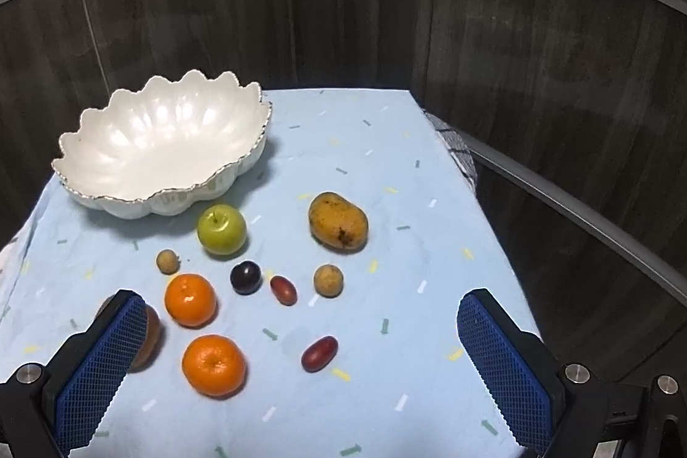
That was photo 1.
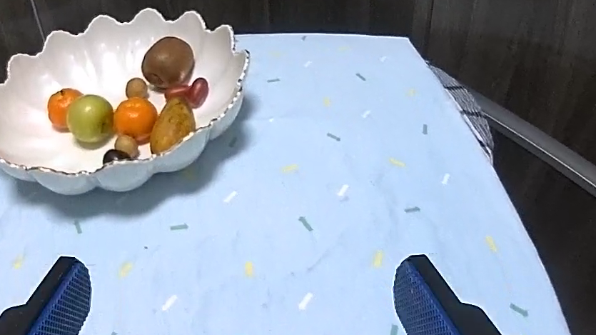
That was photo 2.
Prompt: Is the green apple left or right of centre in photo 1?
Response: left

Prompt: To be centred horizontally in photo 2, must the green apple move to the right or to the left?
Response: right

